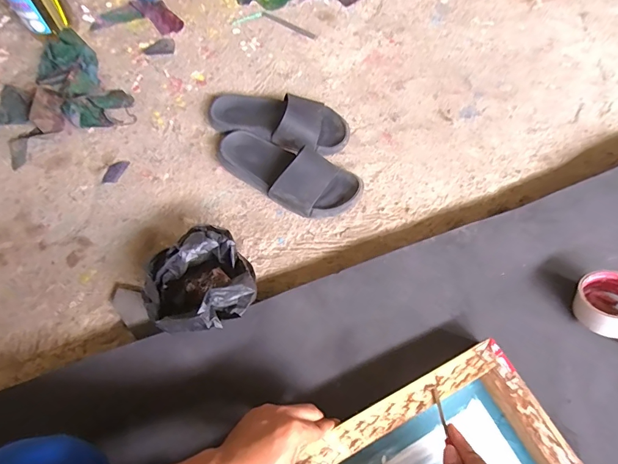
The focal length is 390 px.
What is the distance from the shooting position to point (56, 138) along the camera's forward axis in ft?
2.570

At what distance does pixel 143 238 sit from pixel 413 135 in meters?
0.546

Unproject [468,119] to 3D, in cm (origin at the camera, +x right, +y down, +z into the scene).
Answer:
(32.3, -22.6, 79.1)

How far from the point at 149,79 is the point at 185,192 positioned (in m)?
0.306

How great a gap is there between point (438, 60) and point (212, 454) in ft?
2.816

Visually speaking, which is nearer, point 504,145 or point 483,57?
point 504,145

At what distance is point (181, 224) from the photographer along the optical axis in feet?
2.306

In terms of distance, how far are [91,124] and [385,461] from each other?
0.787m

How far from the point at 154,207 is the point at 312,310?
0.353m

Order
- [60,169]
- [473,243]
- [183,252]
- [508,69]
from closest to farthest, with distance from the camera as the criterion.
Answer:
[183,252]
[473,243]
[60,169]
[508,69]

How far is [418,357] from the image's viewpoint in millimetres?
537

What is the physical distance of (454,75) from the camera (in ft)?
2.774

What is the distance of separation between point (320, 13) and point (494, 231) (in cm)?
65.9

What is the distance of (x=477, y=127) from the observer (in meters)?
0.783

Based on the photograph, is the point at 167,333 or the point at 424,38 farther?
the point at 424,38

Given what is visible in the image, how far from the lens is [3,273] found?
2.127 ft

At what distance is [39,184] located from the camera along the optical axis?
73.6 cm

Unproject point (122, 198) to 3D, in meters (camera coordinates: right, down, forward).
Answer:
(-0.345, -0.062, 0.725)

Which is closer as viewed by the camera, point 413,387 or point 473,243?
point 413,387

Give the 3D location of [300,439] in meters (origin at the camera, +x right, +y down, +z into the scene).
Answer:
(-0.009, 0.233, 0.440)

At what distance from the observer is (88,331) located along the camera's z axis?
61.2cm

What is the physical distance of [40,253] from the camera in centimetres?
67.0

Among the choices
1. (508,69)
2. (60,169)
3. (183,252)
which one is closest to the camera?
(183,252)
